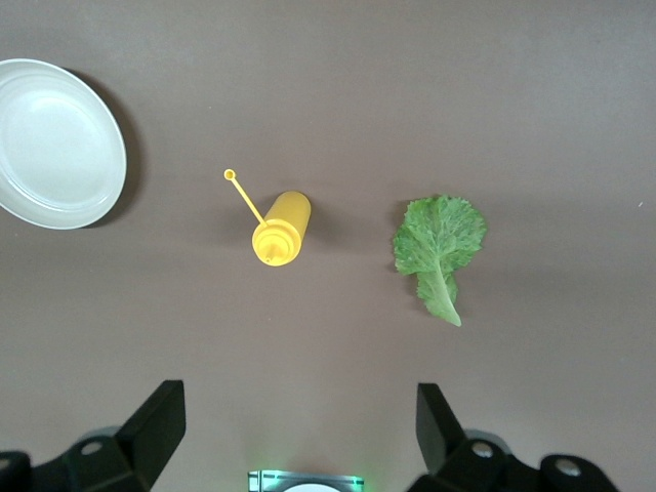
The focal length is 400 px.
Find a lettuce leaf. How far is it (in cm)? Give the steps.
Position in the image: (438, 238)
Endpoints: (422, 299), (450, 197)
Span in the image = √((450 - 422)² + (299 - 197)²) = 106 px
True span ≈ 13.8 cm
Depth = focal length × true span / span in the image = 400 × 13.8 / 106 = 52.1 cm
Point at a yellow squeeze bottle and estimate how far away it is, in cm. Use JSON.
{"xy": [279, 235], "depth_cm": 37.2}
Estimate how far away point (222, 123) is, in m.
0.483
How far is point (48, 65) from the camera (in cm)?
44.2
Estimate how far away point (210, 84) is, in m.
0.469
